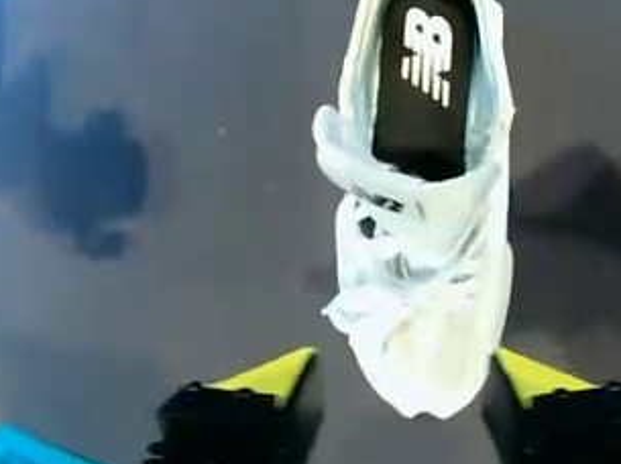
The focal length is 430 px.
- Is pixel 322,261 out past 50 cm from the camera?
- no
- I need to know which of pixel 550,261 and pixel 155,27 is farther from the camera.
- Pixel 155,27 is further.
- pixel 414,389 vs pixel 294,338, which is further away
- Probably pixel 294,338.
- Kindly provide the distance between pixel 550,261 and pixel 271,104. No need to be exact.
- About 23 cm apart.
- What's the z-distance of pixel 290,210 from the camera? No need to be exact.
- 31 cm from the camera.
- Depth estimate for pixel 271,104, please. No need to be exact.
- I'd estimate 31 cm.
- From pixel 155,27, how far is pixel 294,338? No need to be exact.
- Roughly 29 cm in a straight line.
